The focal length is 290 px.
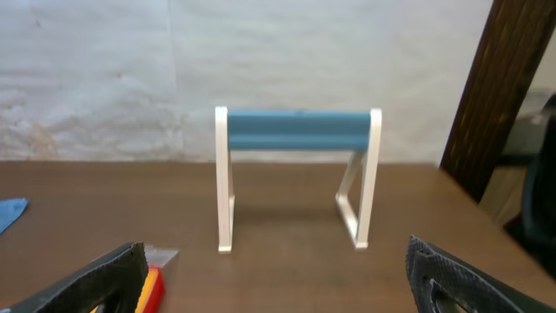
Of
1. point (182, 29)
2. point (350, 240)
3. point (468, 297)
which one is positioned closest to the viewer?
point (468, 297)

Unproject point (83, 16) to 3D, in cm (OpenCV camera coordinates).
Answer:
(-44.3, -32.5, 64.9)

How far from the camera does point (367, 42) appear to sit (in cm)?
72.6

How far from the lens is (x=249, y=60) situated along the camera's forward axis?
725 mm

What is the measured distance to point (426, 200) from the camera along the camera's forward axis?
2.450 ft

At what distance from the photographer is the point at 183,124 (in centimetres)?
79.2

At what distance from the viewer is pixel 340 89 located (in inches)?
30.74

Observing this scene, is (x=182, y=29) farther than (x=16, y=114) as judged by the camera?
No

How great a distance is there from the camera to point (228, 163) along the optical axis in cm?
52.5

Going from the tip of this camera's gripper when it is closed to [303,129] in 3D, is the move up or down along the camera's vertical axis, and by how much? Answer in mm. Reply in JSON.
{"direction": "up", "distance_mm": 81}

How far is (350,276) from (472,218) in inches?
15.02

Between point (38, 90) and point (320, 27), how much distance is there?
0.729m

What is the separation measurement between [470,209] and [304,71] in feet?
1.822

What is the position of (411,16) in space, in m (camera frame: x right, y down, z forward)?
(0.337, -0.353, 0.706)

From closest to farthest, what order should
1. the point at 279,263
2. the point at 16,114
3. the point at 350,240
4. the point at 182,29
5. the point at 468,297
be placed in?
the point at 468,297, the point at 279,263, the point at 350,240, the point at 182,29, the point at 16,114

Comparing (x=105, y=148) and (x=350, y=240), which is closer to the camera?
(x=350, y=240)

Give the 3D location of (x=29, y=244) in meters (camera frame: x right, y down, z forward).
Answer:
(-0.496, 0.174, 0.566)

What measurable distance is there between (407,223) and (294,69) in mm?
473

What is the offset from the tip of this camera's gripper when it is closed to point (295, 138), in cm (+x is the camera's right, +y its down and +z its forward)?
(3.5, -6.6, 41.7)

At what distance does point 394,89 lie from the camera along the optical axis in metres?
0.792

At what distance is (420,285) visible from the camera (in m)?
0.093

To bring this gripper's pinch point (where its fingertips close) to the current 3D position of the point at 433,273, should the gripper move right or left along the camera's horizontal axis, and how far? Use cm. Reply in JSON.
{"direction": "right", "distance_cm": 4.7}

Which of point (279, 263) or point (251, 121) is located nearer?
point (251, 121)

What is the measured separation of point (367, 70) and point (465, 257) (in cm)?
49.8

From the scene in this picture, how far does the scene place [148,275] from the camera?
0.460 m

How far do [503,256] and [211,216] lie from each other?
64.1cm

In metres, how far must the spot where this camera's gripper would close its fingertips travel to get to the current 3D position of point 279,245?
0.525
